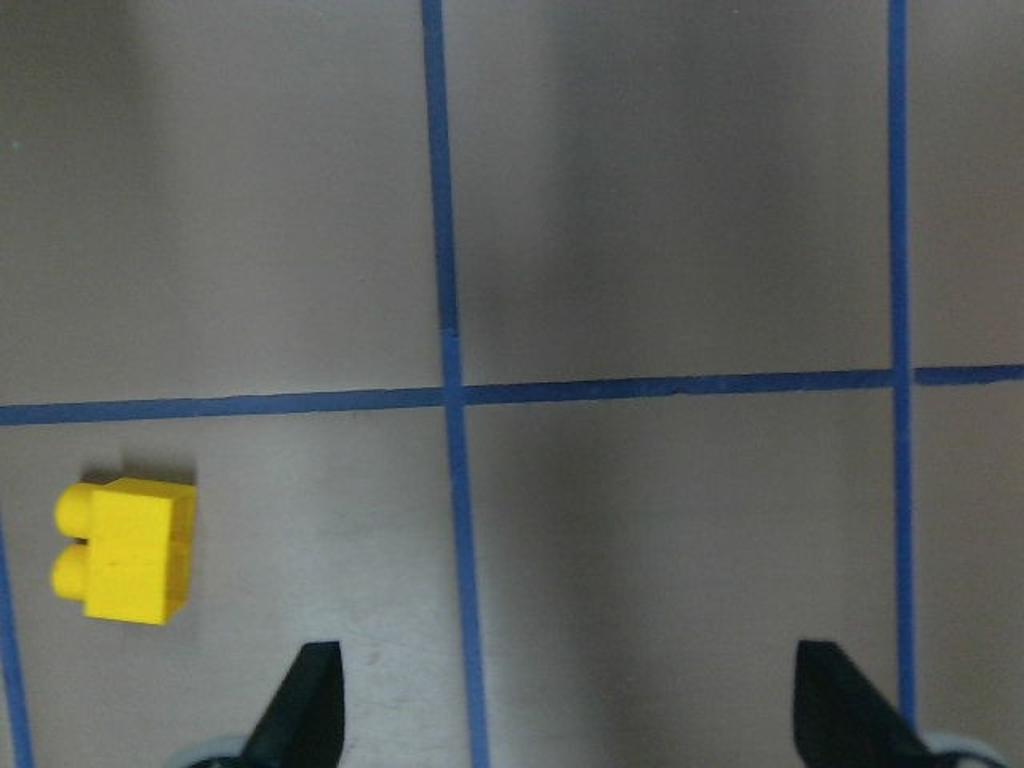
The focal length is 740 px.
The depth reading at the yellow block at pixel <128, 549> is 0.351 m.
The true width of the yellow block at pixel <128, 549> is 0.060 m.
